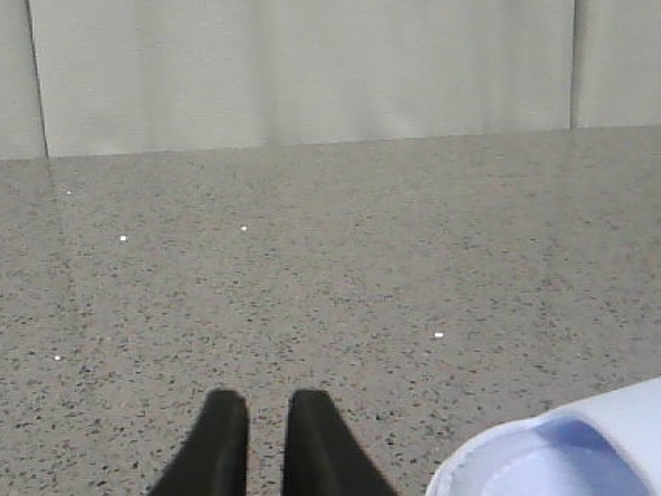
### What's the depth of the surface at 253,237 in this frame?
It's about 17.4 inches away.

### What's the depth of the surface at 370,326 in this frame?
It's about 13.6 inches away.

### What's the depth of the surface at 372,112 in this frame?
It's about 24.9 inches away.

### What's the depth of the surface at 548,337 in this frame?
It's about 13.3 inches away.

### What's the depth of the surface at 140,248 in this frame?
It's about 16.9 inches away.

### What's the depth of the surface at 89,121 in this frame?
It's about 23.2 inches away.

